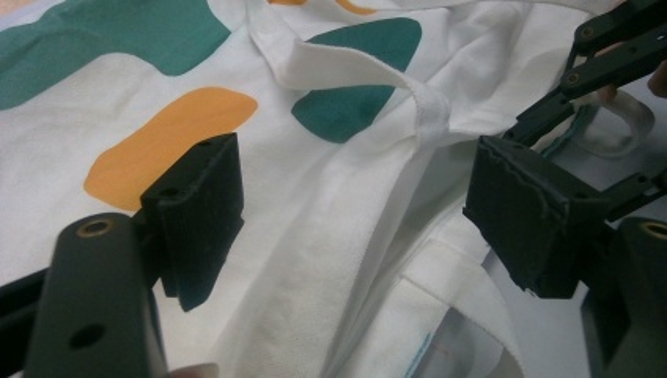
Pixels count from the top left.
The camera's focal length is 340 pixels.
<question>Determine whether the spot at (x=22, y=329) is positioned farther from the camera than the bag at pixel (x=331, y=237). Return a boolean.</question>
<answer>False</answer>
<question>Judging from the image, how far is the bag at pixel (x=331, y=237) from the spot at (x=71, y=74) (millimeters)? Reply in plain English.</question>
<answer>About 174 mm apart.</answer>
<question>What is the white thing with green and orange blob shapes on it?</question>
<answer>A cloth bag</answer>
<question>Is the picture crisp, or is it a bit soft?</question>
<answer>The picture is a bit soft and grainy, without much fine detail.</answer>
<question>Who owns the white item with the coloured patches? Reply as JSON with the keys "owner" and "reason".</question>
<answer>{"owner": null, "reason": "The photo doesn't show who owns it."}</answer>
<question>For the spot at (x=92, y=268) and the spot at (x=120, y=33), whose distance to the camera is larger? Reply in plain English.</question>
<answer>The spot at (x=120, y=33), by depth.</answer>
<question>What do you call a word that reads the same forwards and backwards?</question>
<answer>A word that reads the same in both directions is called a palindrome.</answer>
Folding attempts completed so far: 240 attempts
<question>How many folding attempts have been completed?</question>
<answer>240 attempts</answer>
<question>Please tell me the depth of the spot at (x=71, y=74) as seen from the camera. Report lengths in millimeters. Reply in plain English.</question>
<answer>187 mm, roughly.</answer>
